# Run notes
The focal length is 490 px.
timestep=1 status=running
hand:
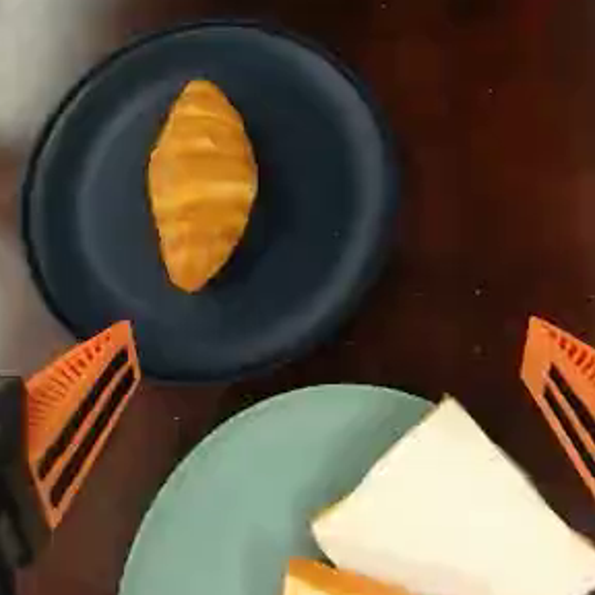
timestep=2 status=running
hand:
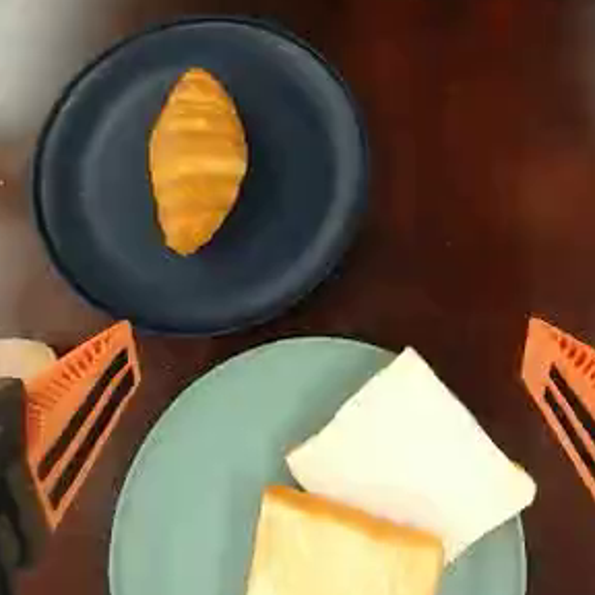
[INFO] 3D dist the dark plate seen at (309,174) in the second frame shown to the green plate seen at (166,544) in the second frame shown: 27.0 cm
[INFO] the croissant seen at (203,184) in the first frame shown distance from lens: 30.1 cm
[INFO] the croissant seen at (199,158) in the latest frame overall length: 13.6 cm
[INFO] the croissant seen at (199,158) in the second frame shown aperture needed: 6.7 cm
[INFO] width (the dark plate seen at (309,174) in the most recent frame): 25.4 cm
